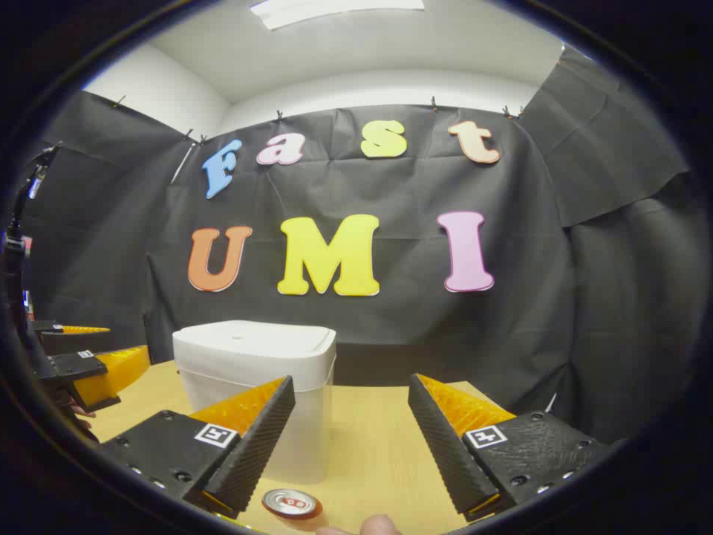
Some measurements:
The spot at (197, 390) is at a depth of 8.0 in.
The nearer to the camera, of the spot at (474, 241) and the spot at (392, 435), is the spot at (392, 435).
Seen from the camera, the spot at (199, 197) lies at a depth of 35.9 in.
